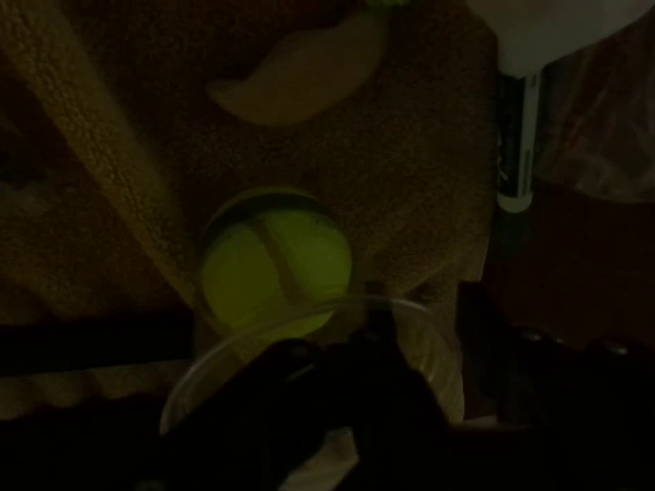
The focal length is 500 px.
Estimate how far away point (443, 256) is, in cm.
27.4
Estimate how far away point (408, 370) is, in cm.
10.4
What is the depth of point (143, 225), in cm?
20.9
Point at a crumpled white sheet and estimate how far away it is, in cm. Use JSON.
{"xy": [557, 31], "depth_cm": 16.2}
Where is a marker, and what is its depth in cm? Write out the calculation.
Position in the image: (518, 137)
Endpoints: (497, 140), (535, 142)
Size in the image = √((535 - 497)² + (142 - 140)²) = 38 px
Real size ≈ 1.5 cm
Distance from the camera = focal length × real size / size in the image = 500 × 1.5 / 38 = 19.7 cm
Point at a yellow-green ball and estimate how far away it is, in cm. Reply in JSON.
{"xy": [278, 266], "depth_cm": 19.2}
